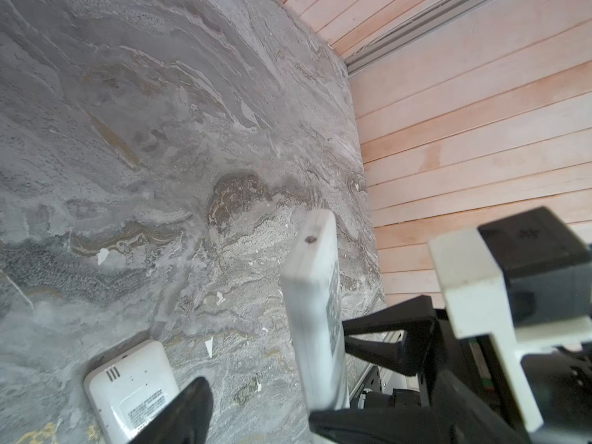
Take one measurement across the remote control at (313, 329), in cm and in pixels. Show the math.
Physical size ≈ 9.8 cm
Edges: (305, 218), (319, 410)
Apparent size = sqrt((319 - 305)^2 + (410 - 218)^2) = 193 px
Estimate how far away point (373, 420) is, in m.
0.133
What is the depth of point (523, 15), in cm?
56.6
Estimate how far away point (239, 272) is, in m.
0.327
